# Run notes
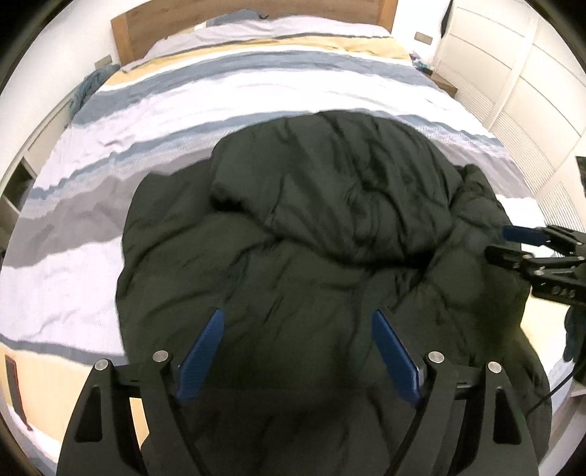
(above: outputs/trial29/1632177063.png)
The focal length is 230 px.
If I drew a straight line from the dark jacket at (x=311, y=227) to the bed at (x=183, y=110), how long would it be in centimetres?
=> Straight-line distance, the dark jacket at (x=311, y=227) to the bed at (x=183, y=110): 49.2 cm.
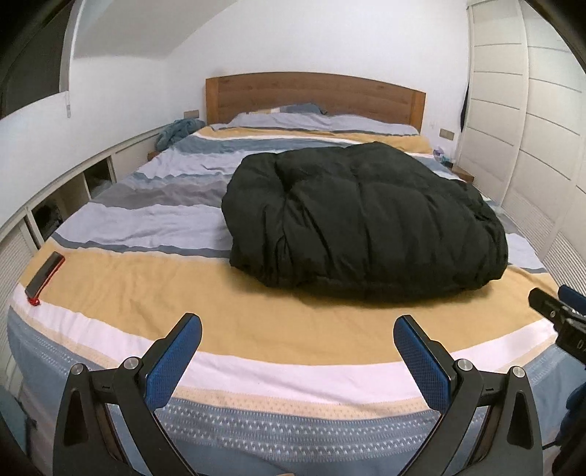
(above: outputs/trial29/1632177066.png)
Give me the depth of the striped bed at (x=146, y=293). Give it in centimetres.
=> In camera coordinates, the striped bed at (x=146, y=293) has a depth of 30.3 cm.
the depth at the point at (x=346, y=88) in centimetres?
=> In this image, the depth of the point at (x=346, y=88) is roughly 138.4 cm.
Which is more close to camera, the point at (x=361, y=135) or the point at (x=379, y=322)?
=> Between the point at (x=361, y=135) and the point at (x=379, y=322), the one closer to the camera is the point at (x=379, y=322).
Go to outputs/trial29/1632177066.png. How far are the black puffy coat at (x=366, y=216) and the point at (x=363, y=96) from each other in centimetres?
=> From the black puffy coat at (x=366, y=216) to the point at (x=363, y=96) it is 165.0 cm.
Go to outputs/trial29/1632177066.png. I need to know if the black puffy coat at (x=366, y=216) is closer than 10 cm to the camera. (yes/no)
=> No.
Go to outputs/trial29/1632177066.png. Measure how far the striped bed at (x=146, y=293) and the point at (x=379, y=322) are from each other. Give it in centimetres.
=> The real-world distance between the striped bed at (x=146, y=293) and the point at (x=379, y=322) is approximately 35.8 cm.
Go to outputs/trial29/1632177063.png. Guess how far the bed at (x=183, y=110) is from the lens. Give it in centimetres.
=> Along the camera's viewing axis, the bed at (x=183, y=110) is 43.1 cm out.
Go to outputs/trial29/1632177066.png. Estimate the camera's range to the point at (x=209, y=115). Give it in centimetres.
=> From where the picture was taken, the point at (x=209, y=115) is about 156.9 cm away.
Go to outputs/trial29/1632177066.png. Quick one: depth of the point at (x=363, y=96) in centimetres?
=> The depth of the point at (x=363, y=96) is 140.2 cm.
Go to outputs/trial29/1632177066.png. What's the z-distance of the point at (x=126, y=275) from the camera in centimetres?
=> The picture puts the point at (x=126, y=275) at a depth of 32.7 cm.
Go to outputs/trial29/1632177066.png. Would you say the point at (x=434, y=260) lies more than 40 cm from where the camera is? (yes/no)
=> No.
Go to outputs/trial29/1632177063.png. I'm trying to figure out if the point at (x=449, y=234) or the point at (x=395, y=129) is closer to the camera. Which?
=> Between the point at (x=449, y=234) and the point at (x=395, y=129), the lens is nearest to the point at (x=449, y=234).
